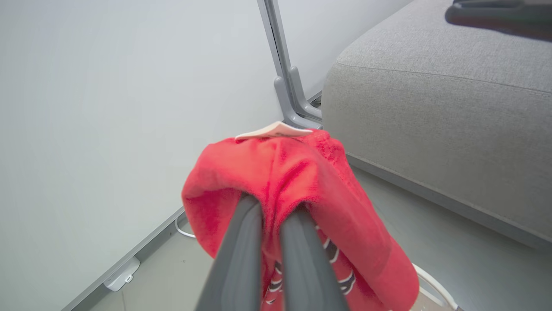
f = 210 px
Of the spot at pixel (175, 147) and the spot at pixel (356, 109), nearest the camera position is the spot at pixel (356, 109).
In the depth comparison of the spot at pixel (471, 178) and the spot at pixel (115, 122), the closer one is the spot at pixel (471, 178).
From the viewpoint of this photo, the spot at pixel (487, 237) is 16.2 inches away.
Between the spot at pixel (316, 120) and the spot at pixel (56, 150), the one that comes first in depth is the spot at pixel (56, 150).
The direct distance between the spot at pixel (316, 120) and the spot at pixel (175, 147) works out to 19.5 inches.
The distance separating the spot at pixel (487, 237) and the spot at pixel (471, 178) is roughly 7.8 inches.
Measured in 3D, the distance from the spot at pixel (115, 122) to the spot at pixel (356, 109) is 20.0 inches.
